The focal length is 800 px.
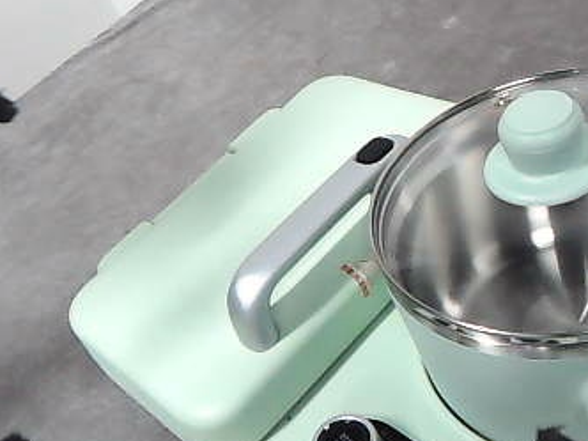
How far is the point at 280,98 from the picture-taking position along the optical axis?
733mm

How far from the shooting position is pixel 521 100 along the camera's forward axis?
12.56 inches

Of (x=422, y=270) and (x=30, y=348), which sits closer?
(x=422, y=270)

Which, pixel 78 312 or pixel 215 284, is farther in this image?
pixel 78 312

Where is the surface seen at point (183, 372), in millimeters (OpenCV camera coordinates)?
(-58, 80, 414)

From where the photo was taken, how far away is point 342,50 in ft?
2.473

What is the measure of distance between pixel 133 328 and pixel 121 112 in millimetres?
414

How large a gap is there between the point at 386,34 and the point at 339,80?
8.34 inches

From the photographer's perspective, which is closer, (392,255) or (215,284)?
(392,255)

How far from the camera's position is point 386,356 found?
1.362ft

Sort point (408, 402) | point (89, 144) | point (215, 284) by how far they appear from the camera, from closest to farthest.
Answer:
point (408, 402) → point (215, 284) → point (89, 144)

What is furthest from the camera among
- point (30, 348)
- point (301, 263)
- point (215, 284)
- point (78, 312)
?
point (30, 348)

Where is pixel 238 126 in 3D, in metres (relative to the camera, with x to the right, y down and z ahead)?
(-0.051, -0.085, 0.727)

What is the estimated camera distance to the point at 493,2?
2.366 feet

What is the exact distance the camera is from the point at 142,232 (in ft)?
1.685

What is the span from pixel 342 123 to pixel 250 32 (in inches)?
14.22

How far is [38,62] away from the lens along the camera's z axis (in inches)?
64.53

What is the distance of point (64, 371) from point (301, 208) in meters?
0.264

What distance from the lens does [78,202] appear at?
730 mm

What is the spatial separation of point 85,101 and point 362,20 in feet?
1.004

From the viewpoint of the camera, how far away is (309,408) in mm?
408

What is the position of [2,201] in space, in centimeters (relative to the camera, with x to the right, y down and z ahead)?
(-28.3, -1.9, 77.6)

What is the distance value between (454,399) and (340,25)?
0.504 metres
